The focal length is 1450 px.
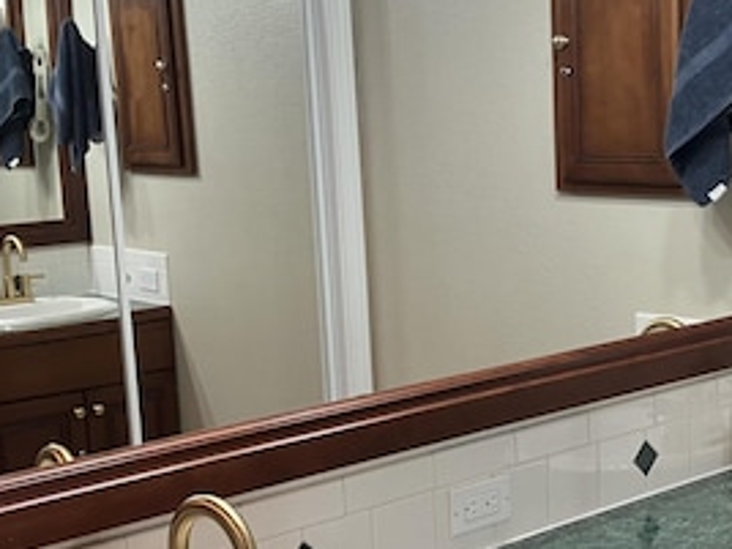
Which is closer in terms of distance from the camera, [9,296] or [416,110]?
[9,296]

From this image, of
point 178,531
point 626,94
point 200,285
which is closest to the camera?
point 178,531

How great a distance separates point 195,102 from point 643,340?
855 mm

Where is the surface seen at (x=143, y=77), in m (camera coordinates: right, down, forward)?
(-0.28, -0.25, 1.88)

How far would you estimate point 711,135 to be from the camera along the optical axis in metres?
2.47

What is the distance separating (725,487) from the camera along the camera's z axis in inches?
93.2

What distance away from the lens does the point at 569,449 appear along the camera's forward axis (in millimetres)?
2222

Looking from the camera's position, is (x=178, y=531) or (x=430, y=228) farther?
(x=430, y=228)

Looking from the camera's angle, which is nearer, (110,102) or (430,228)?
(110,102)

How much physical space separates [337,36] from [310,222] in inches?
10.3

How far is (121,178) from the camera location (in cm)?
187

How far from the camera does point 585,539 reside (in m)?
2.15

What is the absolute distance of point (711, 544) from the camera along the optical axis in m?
2.08

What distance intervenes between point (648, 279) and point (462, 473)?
1.77 feet

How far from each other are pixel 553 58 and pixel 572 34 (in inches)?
2.2

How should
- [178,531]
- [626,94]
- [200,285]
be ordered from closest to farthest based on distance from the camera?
[178,531], [200,285], [626,94]

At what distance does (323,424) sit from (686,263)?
824 mm

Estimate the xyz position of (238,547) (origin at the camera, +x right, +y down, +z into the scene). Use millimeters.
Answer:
(-133, 289, 1553)

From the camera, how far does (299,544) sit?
190 centimetres

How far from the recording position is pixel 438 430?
80.4 inches

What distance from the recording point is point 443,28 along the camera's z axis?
2.18m

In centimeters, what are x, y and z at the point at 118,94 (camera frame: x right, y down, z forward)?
(-30, -22, 186)

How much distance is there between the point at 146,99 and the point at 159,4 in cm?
12
